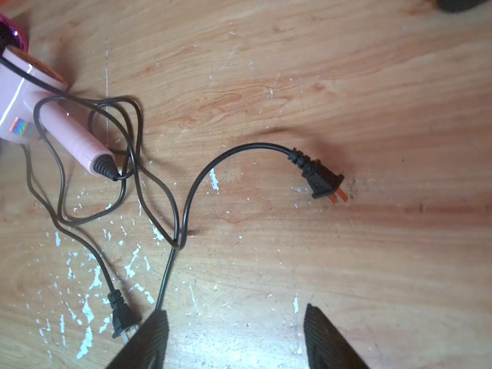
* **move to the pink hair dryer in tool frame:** Left 315 millimeters / up 55 millimeters / forward 271 millimeters.
